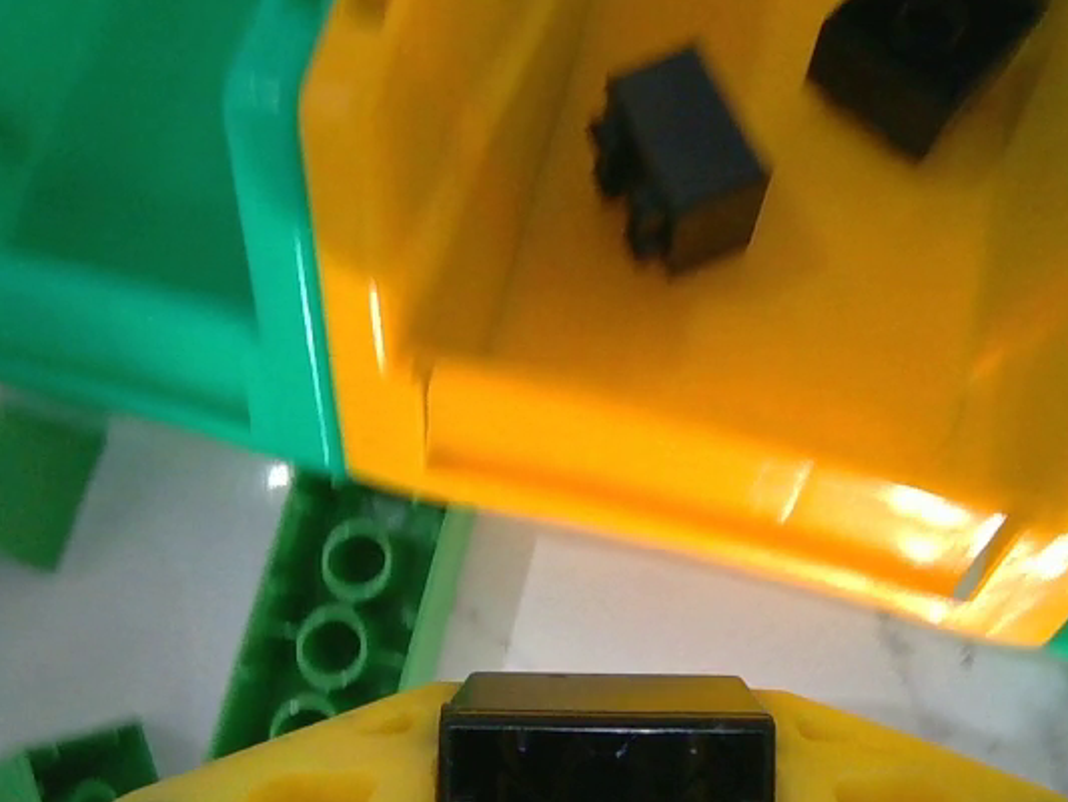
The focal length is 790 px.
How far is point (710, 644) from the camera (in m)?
0.159
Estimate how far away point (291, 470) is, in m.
0.171
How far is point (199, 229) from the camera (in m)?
0.182
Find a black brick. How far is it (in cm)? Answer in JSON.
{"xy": [606, 738], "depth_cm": 7.3}
